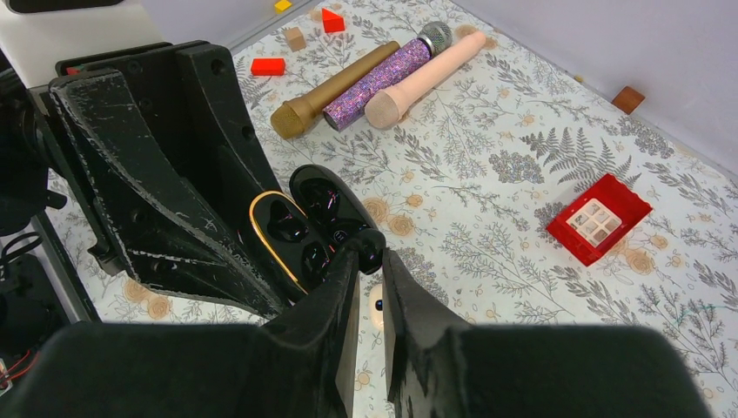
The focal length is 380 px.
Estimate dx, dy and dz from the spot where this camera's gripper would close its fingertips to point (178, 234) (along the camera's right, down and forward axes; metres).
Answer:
(-0.086, -0.009, 0.018)

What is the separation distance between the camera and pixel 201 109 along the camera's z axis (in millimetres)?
174

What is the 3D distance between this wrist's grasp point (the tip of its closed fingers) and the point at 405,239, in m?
0.32

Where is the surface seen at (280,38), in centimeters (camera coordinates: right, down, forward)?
(-15.6, -29.6, 63.6)

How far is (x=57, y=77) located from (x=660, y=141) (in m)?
0.63

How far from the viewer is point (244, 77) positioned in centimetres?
60.2

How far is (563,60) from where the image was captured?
57.7cm

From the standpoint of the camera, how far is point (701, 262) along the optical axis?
1.418 feet

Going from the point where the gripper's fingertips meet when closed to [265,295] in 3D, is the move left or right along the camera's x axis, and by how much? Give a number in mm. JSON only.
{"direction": "left", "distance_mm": 45}

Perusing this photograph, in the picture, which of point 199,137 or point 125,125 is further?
point 199,137

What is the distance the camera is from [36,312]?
0.42 meters

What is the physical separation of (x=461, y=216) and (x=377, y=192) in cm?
11.3

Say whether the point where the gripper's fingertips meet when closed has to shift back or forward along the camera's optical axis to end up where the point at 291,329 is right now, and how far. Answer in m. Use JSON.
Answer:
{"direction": "back", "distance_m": 0.076}

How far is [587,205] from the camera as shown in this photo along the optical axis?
1.538 ft

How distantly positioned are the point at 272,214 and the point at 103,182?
68mm

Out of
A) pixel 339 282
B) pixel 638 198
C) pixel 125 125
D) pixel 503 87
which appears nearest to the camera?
pixel 339 282

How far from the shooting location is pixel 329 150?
1.741 feet

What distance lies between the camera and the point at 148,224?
0.551 ft

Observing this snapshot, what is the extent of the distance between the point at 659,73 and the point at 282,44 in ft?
1.82

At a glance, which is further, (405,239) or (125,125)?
(405,239)

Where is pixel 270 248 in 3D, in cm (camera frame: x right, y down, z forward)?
(-4.0, 1.4, 14.8)

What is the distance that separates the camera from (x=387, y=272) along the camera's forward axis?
118 mm

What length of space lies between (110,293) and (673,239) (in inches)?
27.04

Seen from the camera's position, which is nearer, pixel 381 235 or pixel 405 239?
pixel 381 235

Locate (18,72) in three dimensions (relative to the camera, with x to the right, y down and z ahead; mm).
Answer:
(-131, -52, 139)

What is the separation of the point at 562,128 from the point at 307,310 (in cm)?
53.9

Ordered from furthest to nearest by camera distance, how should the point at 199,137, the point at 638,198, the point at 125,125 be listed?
the point at 638,198 → the point at 199,137 → the point at 125,125
